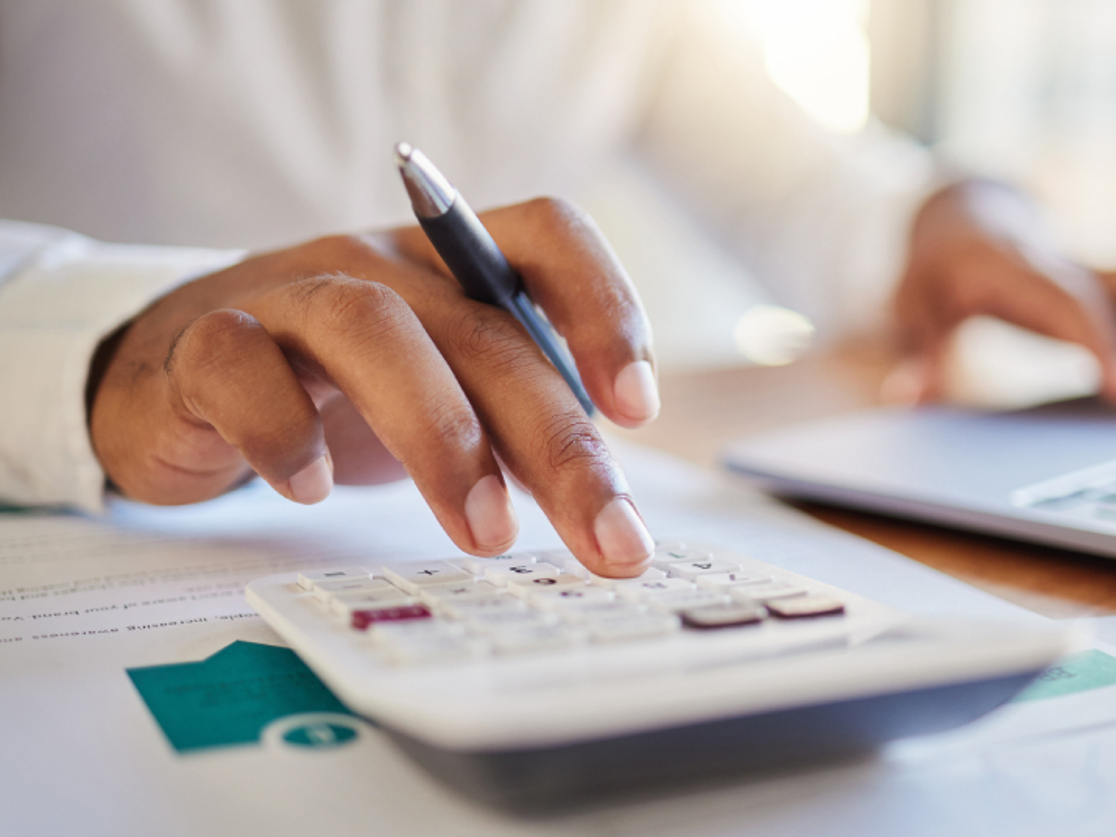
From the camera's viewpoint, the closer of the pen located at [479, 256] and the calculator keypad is the calculator keypad.
